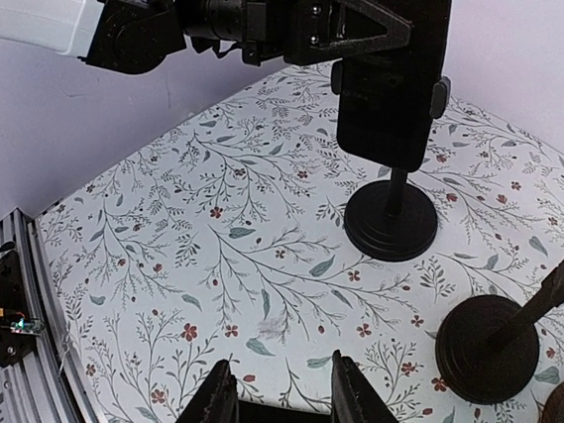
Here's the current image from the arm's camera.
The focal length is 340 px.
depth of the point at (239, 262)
Maybe 38.1 centimeters.
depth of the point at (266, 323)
Close to 33.0 centimeters.
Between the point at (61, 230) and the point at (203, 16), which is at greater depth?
The point at (61, 230) is deeper.
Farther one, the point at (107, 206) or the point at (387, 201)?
The point at (107, 206) is the more distant one.
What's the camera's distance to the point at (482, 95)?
I'd say 48.9 centimeters.
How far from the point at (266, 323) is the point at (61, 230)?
About 36.1 centimeters.
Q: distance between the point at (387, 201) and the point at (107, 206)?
They're about 40.0 centimeters apart.
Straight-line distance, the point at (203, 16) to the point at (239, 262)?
About 26.0 centimeters, straight-line.
